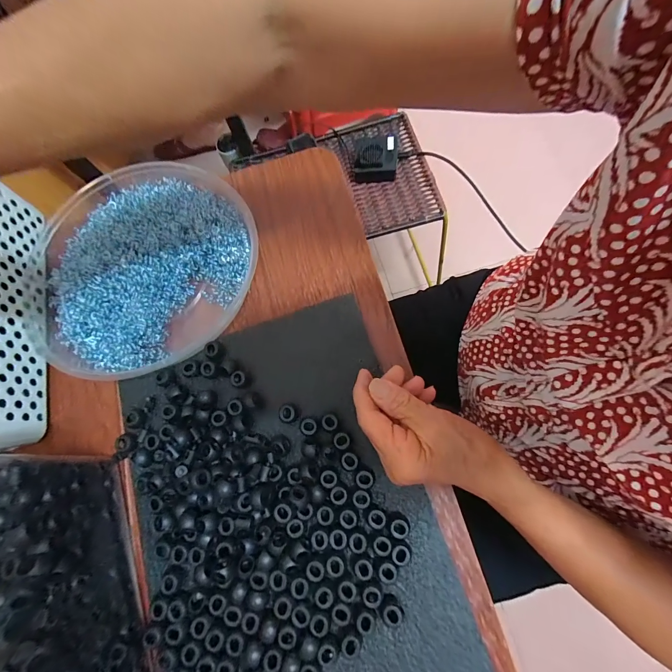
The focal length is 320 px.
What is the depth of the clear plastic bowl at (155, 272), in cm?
32.2
